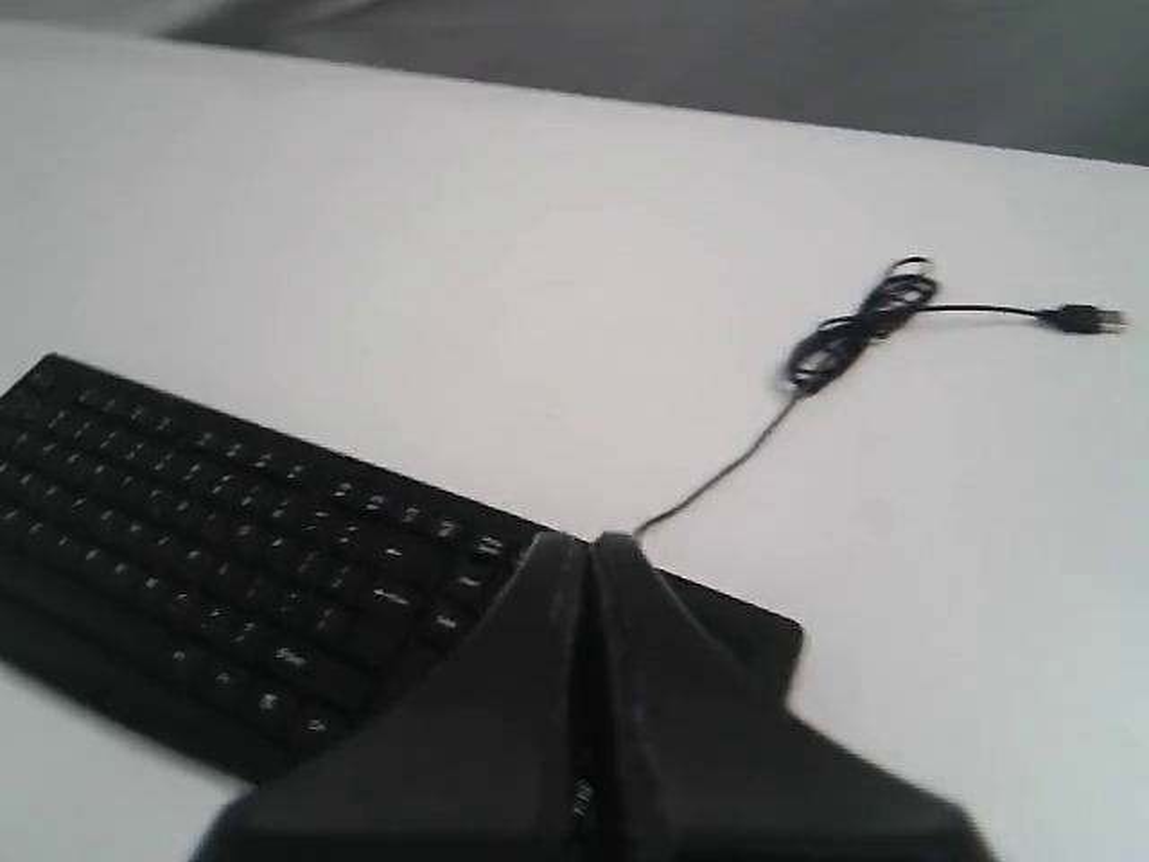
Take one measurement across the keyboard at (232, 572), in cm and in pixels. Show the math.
Physical size ≈ 14.7 cm
Edge pixels: (172, 748), (281, 434)
Apparent size = √((281 - 172)² + (748 - 434)²) = 332 px
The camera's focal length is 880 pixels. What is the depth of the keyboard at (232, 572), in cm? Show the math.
Distance = focal length × physical size / apparent size = 880 × 14.7 / 332 = 39.0 cm
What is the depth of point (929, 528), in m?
0.387
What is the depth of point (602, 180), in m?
0.583
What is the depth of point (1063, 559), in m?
0.371
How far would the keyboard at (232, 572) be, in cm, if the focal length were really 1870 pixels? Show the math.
Distance = focal length × physical size / apparent size = 1870 × 14.7 / 332 = 82.8 cm
